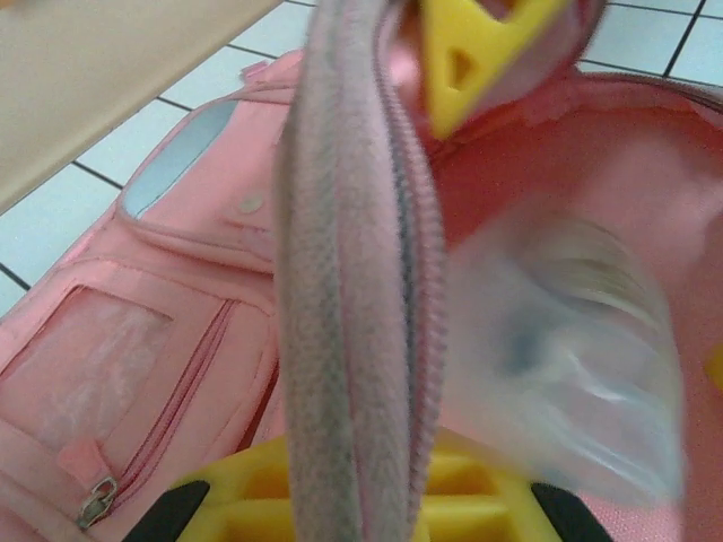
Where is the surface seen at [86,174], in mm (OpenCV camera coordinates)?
(-232, -84, 377)

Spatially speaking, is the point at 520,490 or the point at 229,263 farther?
the point at 229,263

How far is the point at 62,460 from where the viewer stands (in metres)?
0.205

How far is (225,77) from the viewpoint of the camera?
0.435m

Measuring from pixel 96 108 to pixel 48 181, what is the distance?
0.299 feet

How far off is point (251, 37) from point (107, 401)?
0.406 metres

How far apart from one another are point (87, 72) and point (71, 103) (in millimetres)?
32

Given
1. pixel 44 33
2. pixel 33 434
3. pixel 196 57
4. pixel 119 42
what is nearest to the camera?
pixel 33 434

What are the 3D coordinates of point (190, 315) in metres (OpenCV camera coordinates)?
(-0.089, 0.022, 0.234)

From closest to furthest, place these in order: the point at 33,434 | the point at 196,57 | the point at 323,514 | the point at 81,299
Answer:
the point at 323,514, the point at 33,434, the point at 81,299, the point at 196,57

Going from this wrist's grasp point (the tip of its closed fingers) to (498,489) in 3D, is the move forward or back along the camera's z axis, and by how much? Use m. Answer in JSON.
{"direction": "back", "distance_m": 0.032}

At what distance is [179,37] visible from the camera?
0.463m

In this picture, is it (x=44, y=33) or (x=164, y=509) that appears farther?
(x=44, y=33)

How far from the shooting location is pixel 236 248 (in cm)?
25.7

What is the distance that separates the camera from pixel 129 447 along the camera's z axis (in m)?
0.202

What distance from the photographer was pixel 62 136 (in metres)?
0.408

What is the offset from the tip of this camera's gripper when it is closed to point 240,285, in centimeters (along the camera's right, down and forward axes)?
(-6.8, -2.8, 15.4)

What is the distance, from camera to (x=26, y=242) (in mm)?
339

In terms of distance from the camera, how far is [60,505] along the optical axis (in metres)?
0.195

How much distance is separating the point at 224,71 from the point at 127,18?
9.6 centimetres

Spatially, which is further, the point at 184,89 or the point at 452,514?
the point at 184,89

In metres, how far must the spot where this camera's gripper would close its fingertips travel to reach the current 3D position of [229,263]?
0.183

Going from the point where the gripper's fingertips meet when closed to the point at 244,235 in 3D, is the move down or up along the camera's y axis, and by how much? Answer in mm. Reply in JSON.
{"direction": "up", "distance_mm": 56}

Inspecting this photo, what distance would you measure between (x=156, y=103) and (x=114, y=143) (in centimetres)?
6.0

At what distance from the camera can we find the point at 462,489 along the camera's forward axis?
0.071m

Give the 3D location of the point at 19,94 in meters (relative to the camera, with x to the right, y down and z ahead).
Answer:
(-0.284, -0.150, 0.370)

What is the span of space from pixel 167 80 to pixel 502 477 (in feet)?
1.657
